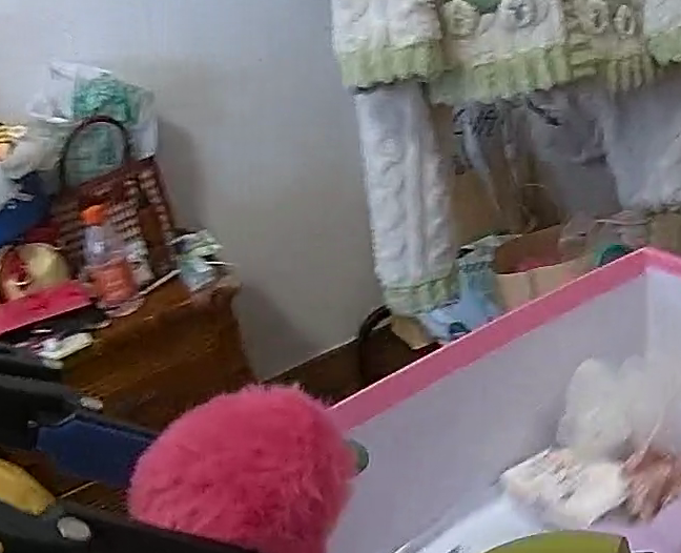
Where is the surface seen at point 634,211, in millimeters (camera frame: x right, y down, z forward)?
(454, -110, 1174)

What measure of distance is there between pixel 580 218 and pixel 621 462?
0.95m

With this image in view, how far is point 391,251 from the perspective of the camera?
1.11 meters

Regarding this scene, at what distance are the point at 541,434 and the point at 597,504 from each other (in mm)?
83

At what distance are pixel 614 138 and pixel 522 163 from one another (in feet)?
1.38

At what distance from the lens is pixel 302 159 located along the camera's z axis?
5.322 feet

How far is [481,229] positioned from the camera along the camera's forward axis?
1.60 metres

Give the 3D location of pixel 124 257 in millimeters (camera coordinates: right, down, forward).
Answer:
(-345, -38, 1223)

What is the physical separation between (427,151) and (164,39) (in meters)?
0.66

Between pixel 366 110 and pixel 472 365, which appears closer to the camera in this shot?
pixel 472 365

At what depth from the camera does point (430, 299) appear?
1121mm

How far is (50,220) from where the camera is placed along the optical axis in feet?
4.24

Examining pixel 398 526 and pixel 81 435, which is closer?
pixel 81 435

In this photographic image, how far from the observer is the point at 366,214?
1.71 meters

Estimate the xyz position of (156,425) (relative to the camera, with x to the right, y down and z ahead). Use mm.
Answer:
(-300, 226, 1223)

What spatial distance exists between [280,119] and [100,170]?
1.309ft

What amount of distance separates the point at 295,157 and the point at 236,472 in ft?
4.79

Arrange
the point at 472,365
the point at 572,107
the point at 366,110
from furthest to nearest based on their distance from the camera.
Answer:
the point at 572,107 > the point at 366,110 > the point at 472,365

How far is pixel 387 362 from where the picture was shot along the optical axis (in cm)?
177.4

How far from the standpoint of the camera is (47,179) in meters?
1.29

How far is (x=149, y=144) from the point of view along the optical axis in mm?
1391

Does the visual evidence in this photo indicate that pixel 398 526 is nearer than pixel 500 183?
Yes

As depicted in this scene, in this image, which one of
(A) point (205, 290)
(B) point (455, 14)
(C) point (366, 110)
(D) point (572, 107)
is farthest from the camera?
(D) point (572, 107)
